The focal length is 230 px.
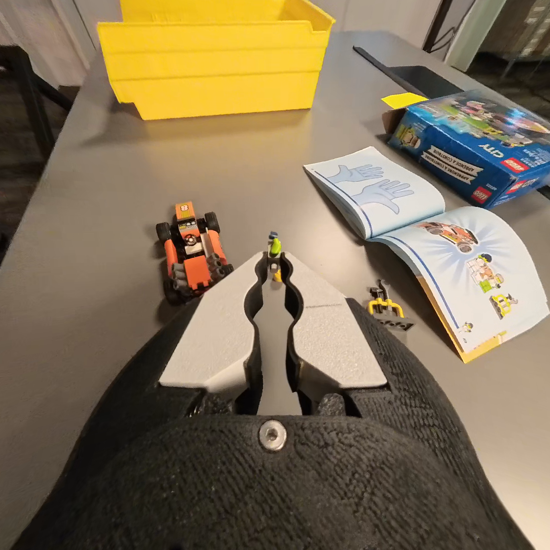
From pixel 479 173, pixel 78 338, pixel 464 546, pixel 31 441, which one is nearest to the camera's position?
pixel 464 546

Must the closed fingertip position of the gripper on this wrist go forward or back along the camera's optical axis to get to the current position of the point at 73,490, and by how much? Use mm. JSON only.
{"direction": "back", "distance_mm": 108}

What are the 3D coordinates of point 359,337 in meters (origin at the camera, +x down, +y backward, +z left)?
(0.021, -0.078, -0.029)

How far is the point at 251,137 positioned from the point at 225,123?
0.06m

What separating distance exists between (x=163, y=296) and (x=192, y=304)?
11.5 cm

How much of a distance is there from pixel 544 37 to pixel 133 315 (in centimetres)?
430.6

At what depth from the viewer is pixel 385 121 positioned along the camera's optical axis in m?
0.33

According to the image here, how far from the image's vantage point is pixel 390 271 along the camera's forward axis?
0.698 ft

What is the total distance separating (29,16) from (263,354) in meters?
2.99

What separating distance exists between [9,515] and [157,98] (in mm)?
419

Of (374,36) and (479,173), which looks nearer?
(479,173)

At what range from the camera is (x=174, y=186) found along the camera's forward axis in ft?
0.88

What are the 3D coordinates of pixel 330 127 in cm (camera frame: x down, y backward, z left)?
(-22.7, -35.4, -8.5)

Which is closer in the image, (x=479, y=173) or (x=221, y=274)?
(x=221, y=274)

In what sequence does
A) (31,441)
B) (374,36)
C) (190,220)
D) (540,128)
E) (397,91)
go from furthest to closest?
(374,36), (397,91), (540,128), (190,220), (31,441)

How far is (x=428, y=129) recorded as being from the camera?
0.28m

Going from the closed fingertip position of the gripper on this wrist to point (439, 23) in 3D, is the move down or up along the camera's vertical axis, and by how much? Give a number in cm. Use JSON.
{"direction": "up", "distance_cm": 70.2}

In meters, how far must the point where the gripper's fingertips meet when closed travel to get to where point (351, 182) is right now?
0.16

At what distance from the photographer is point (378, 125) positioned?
0.36 meters

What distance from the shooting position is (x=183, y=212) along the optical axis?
0.22m

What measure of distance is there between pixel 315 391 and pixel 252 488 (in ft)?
0.11

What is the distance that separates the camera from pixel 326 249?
0.22 meters

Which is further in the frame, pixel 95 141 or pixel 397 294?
pixel 95 141

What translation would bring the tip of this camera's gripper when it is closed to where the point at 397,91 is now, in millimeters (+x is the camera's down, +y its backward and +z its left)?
(-336, -285, -233)

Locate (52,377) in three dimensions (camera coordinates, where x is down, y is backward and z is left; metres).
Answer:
(0.069, -0.155, 0.150)

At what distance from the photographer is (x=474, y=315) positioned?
0.18 metres

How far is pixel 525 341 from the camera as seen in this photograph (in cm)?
18.1
